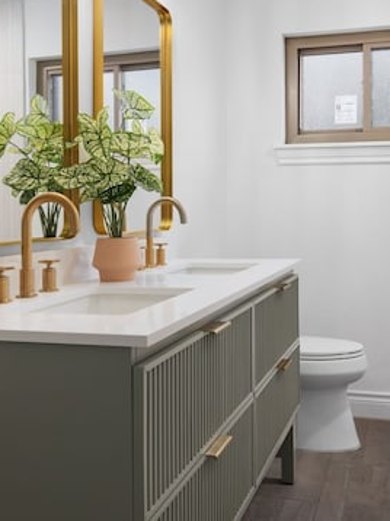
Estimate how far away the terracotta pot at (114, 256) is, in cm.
194.9
